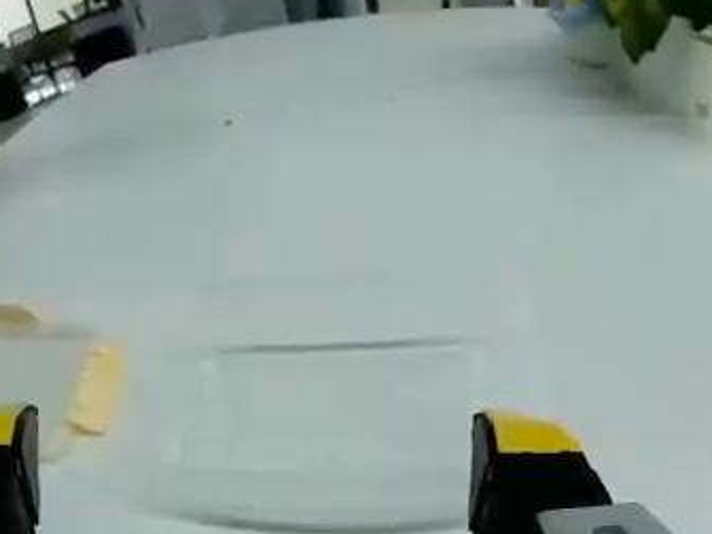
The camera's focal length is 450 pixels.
Operator: what depth is the container at <3, 367> at
Give it in mm.
Robot: about 249 millimetres
Operator: please estimate depth for point <204, 306>
Give it in mm.
Robot: about 296 millimetres
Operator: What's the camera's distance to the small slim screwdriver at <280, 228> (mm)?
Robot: The camera can't see the small slim screwdriver from here.
Operator: Which is nearer to us in this shot, point <210, 185> or point <507, 255>?
Robot: point <507, 255>
